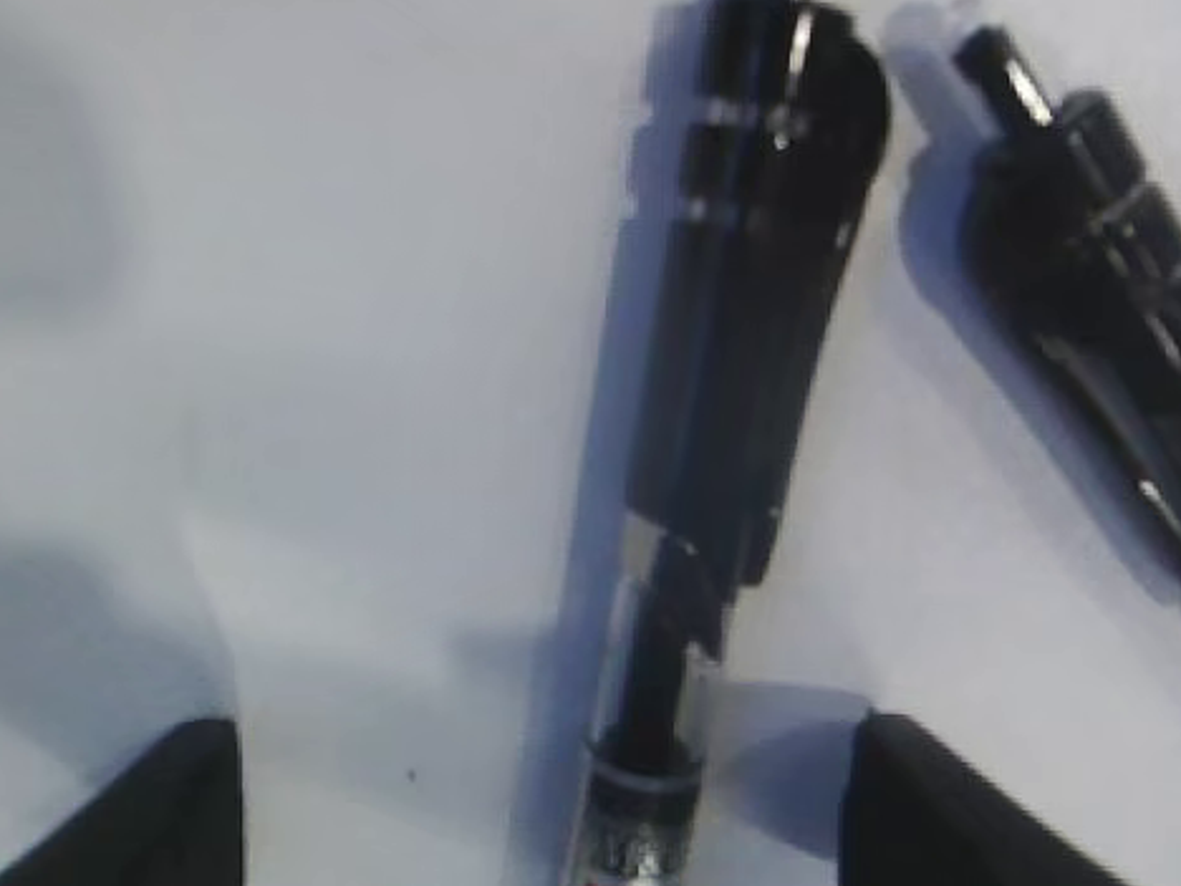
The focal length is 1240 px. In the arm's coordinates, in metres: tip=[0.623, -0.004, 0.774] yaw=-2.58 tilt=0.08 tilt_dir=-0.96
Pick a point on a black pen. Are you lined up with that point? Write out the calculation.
Black pen: at (1076, 243)
Where the gripper would land: (541, 804)
Gap right in the picture ≈ 0.043 m
Gap up in the picture ≈ 0.055 m
Picture right, in the arm's axes = (cos(yaw), sin(yaw)) = (cos(-2.58), sin(-2.58)) = (-0.846, -0.533)
Picture up, in the arm's axes = (-sin(yaw), cos(yaw)) = (0.533, -0.846)
Move = gap right * picture right + gap up * picture up = 0.043 * (-0.846, -0.533) + 0.055 * (0.533, -0.846) = (-0.007, -0.069) m
New position = tip + move = (0.623, -0.004) + (-0.007, -0.069) = (0.616, -0.073) m
Distance to move = sqrt((-0.007)^2 + (-0.069)^2) = 0.069 m
Lined up (within 0.02 m)? 0.069 >= 0.02, so no
